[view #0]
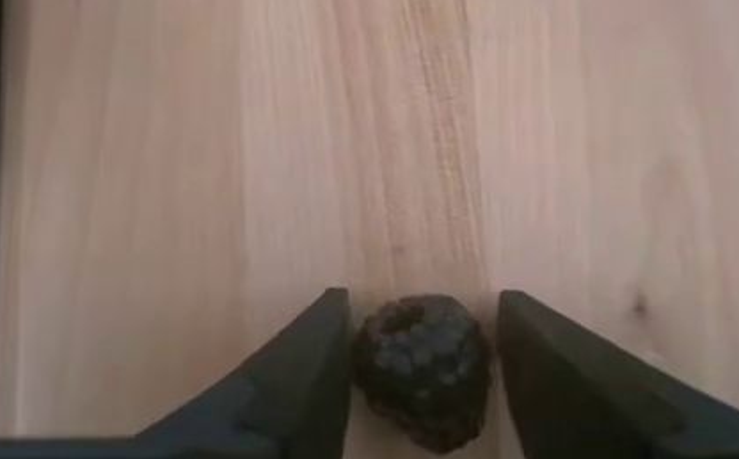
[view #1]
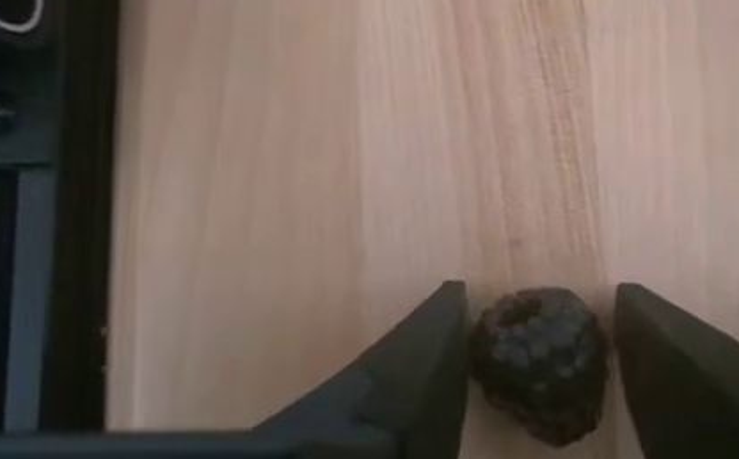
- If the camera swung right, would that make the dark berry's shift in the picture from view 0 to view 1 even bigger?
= no
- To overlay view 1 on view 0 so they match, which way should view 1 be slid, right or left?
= left
